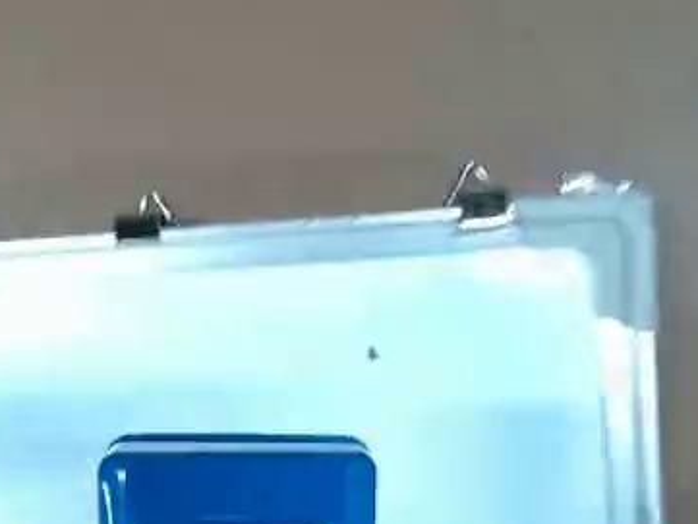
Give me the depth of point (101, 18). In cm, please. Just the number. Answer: 28
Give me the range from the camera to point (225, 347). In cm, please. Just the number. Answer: 26
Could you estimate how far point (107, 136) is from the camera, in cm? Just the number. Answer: 28
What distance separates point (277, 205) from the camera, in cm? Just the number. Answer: 27
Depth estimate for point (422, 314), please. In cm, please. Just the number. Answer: 26
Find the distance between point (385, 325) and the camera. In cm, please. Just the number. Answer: 26
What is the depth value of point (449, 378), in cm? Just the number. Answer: 26
